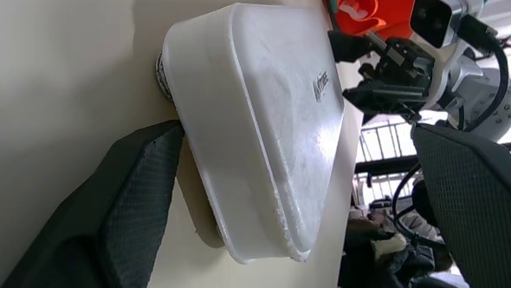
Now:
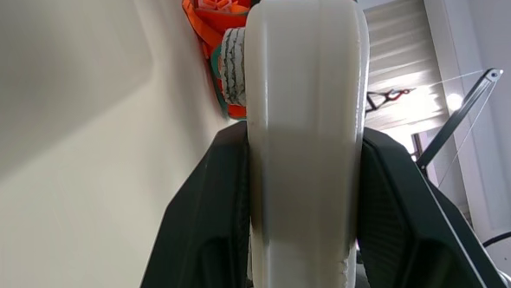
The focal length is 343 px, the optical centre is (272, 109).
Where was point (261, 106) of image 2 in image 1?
moved
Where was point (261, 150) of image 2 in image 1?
moved
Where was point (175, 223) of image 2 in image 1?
on the gripper
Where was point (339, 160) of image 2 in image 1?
moved
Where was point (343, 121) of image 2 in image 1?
moved
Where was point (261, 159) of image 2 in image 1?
moved
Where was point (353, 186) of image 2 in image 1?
on the gripper
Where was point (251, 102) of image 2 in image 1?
moved
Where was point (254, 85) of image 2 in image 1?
moved
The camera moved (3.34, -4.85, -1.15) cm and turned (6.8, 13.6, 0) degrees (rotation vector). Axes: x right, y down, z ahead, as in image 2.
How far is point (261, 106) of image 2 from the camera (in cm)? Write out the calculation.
In image 1: it moved, so can't triangulate
Depth ≈ 7.4 cm
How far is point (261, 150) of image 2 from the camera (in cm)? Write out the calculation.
In image 1: it moved, so can't triangulate
Depth ≈ 7.5 cm
